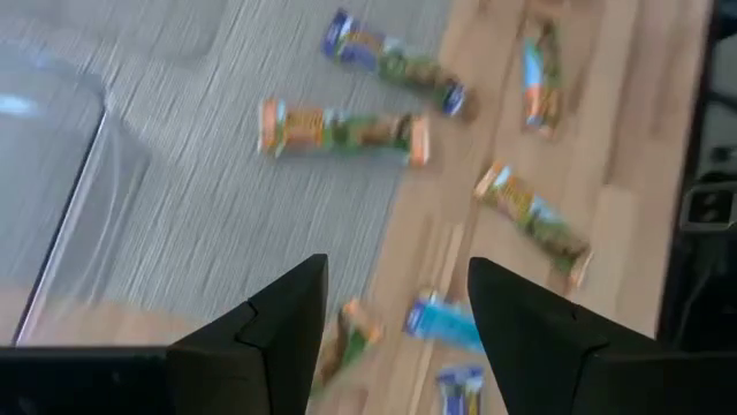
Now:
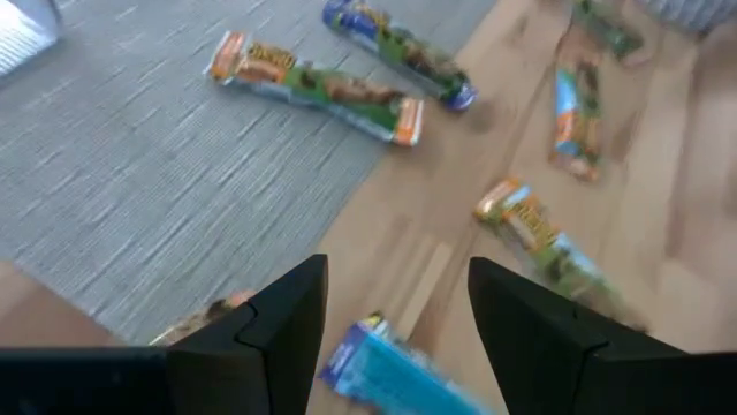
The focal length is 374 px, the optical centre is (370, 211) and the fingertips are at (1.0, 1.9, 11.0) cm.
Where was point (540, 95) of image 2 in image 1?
[511, 69]
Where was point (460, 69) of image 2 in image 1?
[449, 75]
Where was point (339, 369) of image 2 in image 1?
[415, 324]
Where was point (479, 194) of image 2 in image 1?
[475, 179]
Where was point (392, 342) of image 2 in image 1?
[442, 302]
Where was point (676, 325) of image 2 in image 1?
[610, 238]
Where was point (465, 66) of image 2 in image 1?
[449, 59]
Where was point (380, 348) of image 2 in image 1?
[436, 309]
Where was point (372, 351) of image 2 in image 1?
[432, 311]
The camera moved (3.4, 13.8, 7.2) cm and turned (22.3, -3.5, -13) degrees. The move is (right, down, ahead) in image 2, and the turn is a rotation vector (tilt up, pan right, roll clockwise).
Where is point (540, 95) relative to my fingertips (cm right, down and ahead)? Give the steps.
In image 1: (511, 69)
Lens distortion: small
Corrected for the turn = (511, 69) rotated by (-22.3, 3.5, 13) degrees = (541, 254)
Disparity in y = 254 - 95 = 159 px
Pixels from centre = 254 - 211 = 43 px
Depth = (focal length · move down - pixels from centre · move ahead) / disparity = (374 · 13.8 - 43 · 7.2) / 159 = (5161.2 - 309.6) / 159 = 4851.6 / 159 = 30.5 cm
Right of the camera = (x - centre x) · depth / focal length = (540 - 370) · 30.5 / 374 = 13.9 cm
Down from the camera = (y - centre y) · depth / focal length = (95 - 211) · 30.5 / 374 = -9.5 cm
From the fingertips = (right, down, depth) - fingertips = (13.9, -9.5, 30.5) - (1.0, 1.9, 11.0) = (12.9, -11.4, 19.5) cm
If I closed now, would that point be between the fingertips? no
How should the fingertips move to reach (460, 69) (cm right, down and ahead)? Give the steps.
In image 1: (449, 75)
Lens distortion: small
Corrected for the turn = (449, 75) rotated by (-22.3, 3.5, 13) degrees = (480, 247)
Disparity in y = 247 - 69 = 178 px
Pixels from centre = 247 - 211 = 36 px
Depth = (focal length · move down - pixels from centre · move ahead) / disparity = (374 · 13.8 - 36 · 7.2) / 178 = (5161.2 - 259.2) / 178 = 4902 / 178 = 27.5 cm
Right of the camera = (x - centre x) · depth / focal length = (460 - 370) · 27.5 / 374 = 6.6 cm
Down from the camera = (y - centre y) · depth / focal length = (69 - 211) · 27.5 / 374 = -10.4 cm
From the fingertips = (right, down, depth) - fingertips = (6.6, -10.4, 27.5) - (1.0, 1.9, 11.0) = (5.6, -12.3, 16.5) cm
If I closed now, would that point be between the fingertips? no
